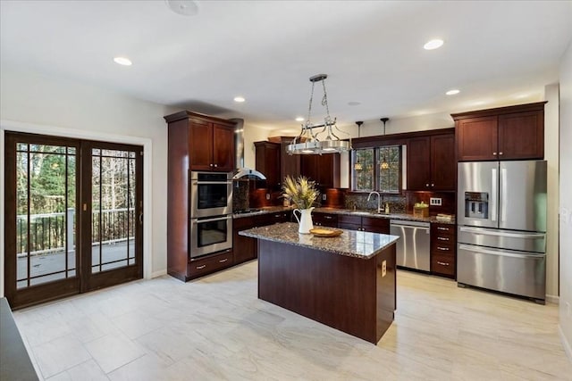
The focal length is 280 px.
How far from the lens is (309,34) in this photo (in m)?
2.35

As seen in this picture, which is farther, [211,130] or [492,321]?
[211,130]

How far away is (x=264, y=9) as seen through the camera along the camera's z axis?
2014mm

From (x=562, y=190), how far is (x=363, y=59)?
227cm

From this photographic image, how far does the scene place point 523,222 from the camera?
3.57 m

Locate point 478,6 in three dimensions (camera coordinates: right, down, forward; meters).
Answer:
(1.37, -1.31, 2.00)

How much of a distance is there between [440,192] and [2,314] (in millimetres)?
5389

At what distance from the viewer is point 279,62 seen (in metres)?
2.89

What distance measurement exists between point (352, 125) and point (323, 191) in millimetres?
1587

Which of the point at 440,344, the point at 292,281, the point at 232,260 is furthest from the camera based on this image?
the point at 232,260

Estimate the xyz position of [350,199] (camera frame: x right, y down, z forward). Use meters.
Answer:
(1.40, 0.19, 6.05)

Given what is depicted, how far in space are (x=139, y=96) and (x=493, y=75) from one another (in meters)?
4.59

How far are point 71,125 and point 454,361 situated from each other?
4.80m

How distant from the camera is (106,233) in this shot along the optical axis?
3.99 metres

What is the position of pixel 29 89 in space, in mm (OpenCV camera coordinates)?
(-2924, -1149, 3197)

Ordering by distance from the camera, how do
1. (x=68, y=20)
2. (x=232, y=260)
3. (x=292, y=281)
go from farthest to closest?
(x=232, y=260) > (x=292, y=281) > (x=68, y=20)

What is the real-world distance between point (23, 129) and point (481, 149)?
572 cm

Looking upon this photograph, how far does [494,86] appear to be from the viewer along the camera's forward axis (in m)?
3.62

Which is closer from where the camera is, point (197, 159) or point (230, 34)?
point (230, 34)

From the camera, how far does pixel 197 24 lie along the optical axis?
2.23 metres

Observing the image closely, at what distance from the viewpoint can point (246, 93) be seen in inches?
154

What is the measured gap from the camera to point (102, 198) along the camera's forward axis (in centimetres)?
392

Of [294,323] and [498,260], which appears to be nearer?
[294,323]
